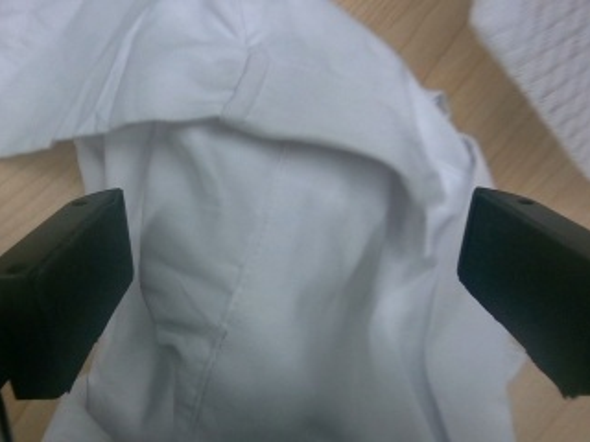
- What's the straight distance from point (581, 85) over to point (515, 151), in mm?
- 43 millimetres
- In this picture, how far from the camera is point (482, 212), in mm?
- 86 millimetres
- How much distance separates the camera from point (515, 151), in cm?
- 16.7 centimetres
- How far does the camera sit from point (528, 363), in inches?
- 5.8 inches
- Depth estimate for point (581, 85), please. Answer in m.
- 0.174 metres
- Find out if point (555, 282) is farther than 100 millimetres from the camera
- Nope
